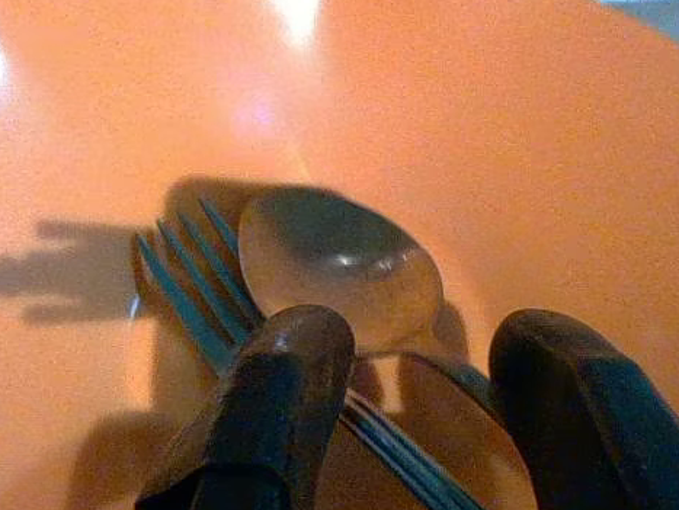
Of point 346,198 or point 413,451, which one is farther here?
point 346,198

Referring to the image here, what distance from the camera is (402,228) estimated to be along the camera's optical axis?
0.14m

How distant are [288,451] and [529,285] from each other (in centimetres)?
8.9

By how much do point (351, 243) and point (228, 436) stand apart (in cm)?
7.9

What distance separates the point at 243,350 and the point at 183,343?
52 mm

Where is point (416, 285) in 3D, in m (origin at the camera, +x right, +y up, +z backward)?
(0.019, -0.007, -0.141)

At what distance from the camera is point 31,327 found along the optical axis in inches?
4.54

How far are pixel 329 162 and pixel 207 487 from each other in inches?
4.06

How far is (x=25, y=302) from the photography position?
0.12m

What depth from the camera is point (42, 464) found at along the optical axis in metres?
0.10

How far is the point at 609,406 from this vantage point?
0.07 m

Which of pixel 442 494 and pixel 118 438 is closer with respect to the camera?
pixel 442 494

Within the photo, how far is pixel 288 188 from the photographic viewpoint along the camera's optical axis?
0.481 feet

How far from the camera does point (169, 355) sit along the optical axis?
12.8 cm

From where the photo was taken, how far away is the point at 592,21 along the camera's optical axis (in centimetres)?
14.4

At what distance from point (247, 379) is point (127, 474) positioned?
2.15 inches

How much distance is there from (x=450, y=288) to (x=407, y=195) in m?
0.03

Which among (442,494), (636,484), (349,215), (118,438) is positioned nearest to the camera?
(636,484)

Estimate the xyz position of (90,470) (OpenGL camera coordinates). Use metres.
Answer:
(-0.045, -0.039, -0.109)

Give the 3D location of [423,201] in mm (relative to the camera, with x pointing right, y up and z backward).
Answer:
(21, 13, -148)

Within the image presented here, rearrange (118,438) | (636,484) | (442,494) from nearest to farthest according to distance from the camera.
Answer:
(636,484), (442,494), (118,438)

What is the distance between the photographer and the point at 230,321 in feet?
0.42

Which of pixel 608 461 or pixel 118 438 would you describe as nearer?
pixel 608 461
